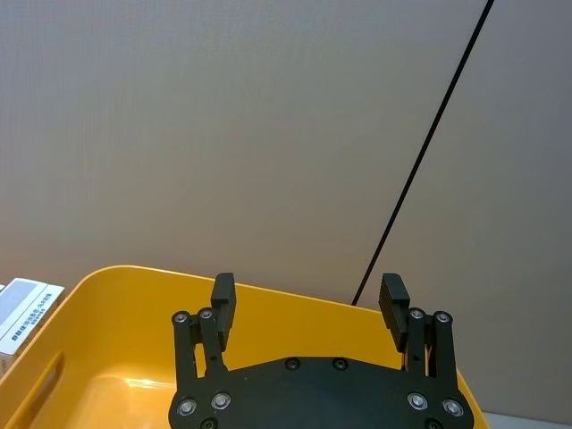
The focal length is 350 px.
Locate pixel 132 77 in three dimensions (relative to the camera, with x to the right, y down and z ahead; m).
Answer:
(-0.100, -0.089, 0.226)

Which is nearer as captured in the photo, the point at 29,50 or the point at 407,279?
the point at 29,50

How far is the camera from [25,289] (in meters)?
0.247

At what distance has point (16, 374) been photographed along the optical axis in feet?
0.628

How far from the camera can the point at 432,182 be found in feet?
0.866

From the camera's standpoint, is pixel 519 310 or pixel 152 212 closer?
pixel 152 212

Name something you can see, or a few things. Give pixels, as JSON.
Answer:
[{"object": "black cable", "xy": [427, 142]}]

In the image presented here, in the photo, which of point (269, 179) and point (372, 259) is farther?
point (372, 259)

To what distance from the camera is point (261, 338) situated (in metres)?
0.316

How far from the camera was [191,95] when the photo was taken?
23.2cm

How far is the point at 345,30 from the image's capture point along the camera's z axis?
21.5 cm

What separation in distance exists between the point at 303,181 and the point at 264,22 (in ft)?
0.356

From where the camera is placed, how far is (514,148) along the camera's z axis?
251 mm

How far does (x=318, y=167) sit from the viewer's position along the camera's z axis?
0.258 meters

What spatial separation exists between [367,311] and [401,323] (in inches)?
6.93

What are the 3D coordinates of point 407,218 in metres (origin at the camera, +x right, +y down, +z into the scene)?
(0.095, 0.003, 0.279)

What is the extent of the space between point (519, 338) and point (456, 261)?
127mm

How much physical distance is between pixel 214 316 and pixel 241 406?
4.5cm
